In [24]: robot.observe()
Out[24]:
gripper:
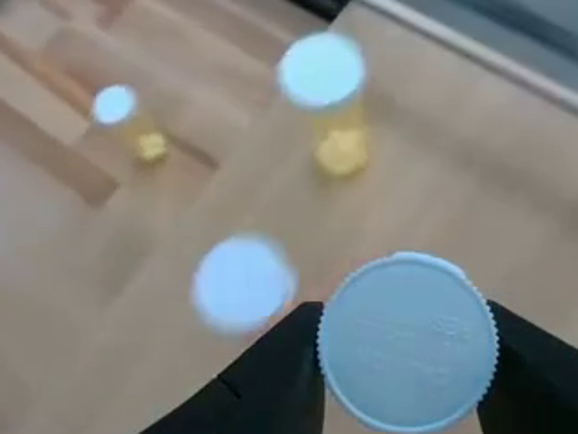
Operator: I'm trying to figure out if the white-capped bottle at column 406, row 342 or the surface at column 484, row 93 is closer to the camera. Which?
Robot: white-capped bottle at column 406, row 342
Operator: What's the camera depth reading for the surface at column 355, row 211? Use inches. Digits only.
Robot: 9.1
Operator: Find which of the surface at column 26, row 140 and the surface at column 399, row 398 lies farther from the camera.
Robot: surface at column 26, row 140
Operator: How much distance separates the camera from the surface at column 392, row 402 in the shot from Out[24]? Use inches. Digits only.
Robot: 3.4
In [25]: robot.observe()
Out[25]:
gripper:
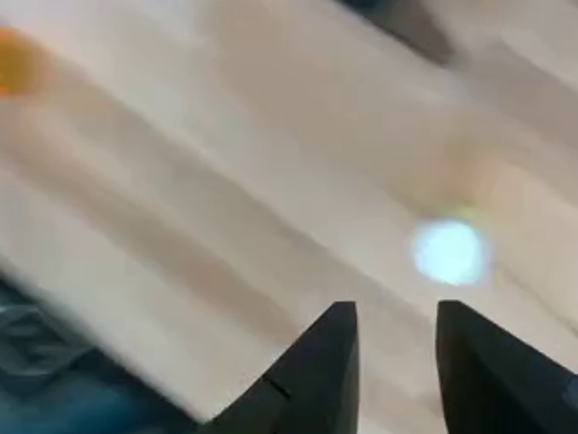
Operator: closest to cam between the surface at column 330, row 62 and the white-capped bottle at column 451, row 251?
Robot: white-capped bottle at column 451, row 251
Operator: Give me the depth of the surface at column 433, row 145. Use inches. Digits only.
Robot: 11.4
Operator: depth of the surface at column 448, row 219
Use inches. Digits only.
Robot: 11.6
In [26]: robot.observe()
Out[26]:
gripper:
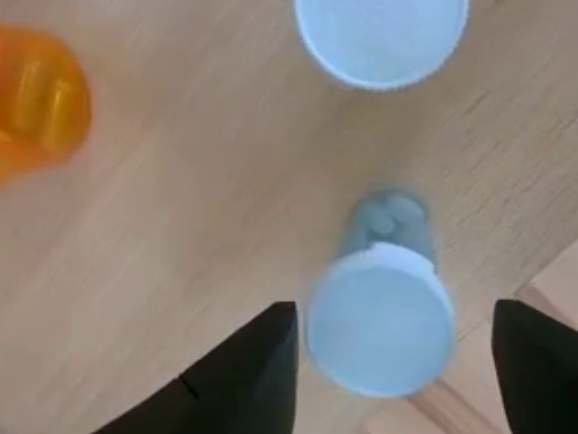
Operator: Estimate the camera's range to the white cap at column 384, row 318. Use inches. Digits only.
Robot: 4.1
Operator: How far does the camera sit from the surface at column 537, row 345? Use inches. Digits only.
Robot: 3.3
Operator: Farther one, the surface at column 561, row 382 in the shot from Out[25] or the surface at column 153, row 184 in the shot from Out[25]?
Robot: surface at column 153, row 184 in the shot from Out[25]
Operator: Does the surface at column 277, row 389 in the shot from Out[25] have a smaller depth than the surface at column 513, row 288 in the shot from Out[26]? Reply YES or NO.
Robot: YES
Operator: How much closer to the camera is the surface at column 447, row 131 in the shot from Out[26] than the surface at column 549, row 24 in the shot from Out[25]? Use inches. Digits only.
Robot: 4.1
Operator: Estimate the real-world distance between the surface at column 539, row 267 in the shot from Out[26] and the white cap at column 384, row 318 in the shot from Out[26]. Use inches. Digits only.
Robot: 3.0
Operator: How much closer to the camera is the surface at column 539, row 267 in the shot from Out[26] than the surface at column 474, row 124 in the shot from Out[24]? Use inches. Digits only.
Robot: 3.0
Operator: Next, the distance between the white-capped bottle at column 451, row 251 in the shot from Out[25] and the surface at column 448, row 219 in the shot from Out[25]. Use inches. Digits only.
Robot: 2.4
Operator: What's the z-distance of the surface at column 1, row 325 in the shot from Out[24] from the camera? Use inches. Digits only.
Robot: 16.1
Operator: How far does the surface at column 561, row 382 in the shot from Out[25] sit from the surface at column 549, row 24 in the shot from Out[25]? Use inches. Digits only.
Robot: 9.2
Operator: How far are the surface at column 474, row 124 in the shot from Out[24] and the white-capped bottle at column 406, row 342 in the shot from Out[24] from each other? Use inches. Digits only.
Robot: 6.6
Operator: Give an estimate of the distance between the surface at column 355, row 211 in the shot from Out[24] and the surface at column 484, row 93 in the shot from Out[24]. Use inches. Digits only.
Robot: 2.9
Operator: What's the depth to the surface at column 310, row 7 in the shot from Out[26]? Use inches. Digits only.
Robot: 3.6
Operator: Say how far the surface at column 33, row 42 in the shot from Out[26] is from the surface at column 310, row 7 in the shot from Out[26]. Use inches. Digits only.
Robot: 3.9
